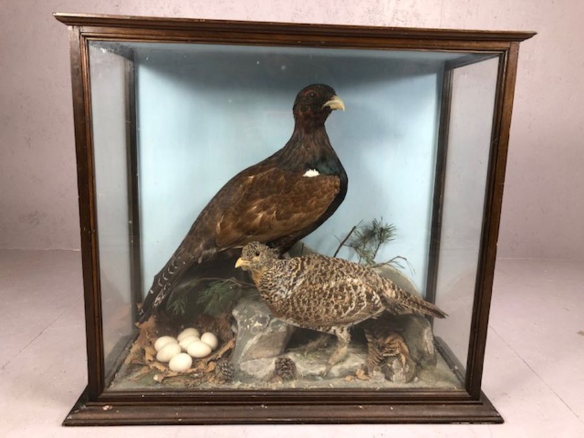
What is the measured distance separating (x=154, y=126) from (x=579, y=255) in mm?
2485

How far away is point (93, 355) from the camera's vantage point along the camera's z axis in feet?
4.30

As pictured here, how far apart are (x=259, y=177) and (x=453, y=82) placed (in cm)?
55

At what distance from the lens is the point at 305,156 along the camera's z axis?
133 cm

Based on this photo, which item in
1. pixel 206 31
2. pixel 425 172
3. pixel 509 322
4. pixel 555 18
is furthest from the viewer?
pixel 555 18

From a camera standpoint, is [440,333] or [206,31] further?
[440,333]

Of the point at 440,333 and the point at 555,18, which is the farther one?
the point at 555,18

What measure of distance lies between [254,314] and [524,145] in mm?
1947

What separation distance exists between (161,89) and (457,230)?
85 centimetres

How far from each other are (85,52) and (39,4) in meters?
1.73

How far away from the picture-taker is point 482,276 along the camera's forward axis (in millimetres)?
1323

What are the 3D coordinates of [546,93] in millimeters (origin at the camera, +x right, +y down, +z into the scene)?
(1291, -640, 2658)

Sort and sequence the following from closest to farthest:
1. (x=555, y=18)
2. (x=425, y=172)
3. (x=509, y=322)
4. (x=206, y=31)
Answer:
(x=206, y=31), (x=425, y=172), (x=509, y=322), (x=555, y=18)

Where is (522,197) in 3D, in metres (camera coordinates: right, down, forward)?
(1.23, -0.11, 2.79)

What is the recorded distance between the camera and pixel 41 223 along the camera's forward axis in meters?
2.79

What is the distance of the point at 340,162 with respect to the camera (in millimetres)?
1356

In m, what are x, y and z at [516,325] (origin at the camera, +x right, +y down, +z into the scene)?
(0.85, 0.40, 1.99)

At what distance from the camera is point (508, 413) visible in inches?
55.1

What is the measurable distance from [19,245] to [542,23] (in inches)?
115

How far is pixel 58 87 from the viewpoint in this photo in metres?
2.62

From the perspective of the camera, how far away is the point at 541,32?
8.48ft

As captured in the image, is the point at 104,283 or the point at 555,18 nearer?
the point at 104,283

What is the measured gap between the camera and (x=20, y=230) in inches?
110
